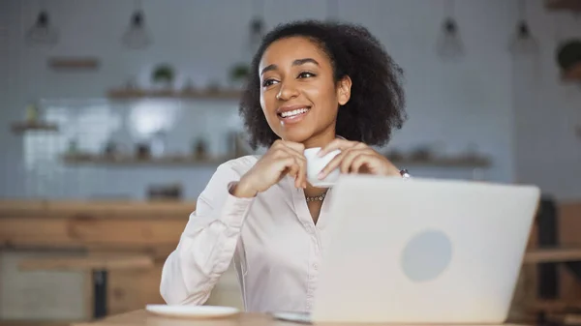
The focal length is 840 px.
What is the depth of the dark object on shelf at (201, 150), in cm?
684.0
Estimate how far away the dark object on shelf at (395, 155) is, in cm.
677.1
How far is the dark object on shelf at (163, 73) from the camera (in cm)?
681.2
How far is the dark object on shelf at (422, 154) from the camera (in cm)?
692.0
